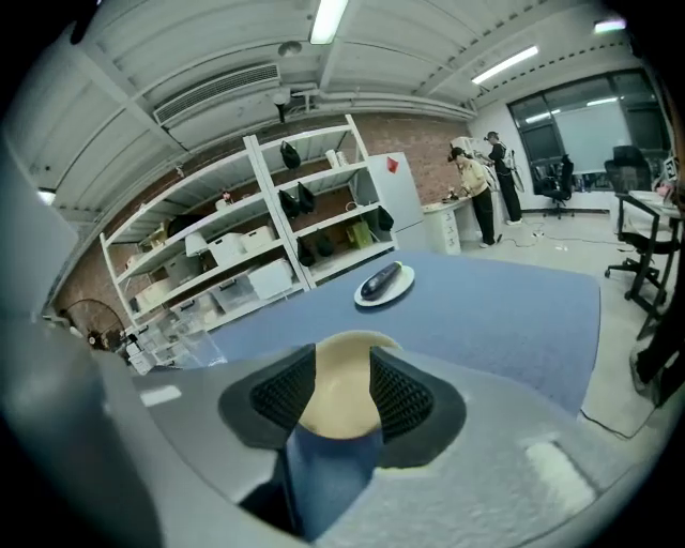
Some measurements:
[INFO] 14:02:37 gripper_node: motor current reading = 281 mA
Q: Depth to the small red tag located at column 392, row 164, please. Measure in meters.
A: 1.51 metres.
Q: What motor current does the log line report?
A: The log line reports a motor current of 281 mA.
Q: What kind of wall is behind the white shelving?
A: Behind the shelving is a brick wall.
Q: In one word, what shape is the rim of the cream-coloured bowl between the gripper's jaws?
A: Round
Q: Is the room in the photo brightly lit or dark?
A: The room is brightly lit, with strip lights on the ceiling.
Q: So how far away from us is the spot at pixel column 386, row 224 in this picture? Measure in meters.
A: 1.49 metres.
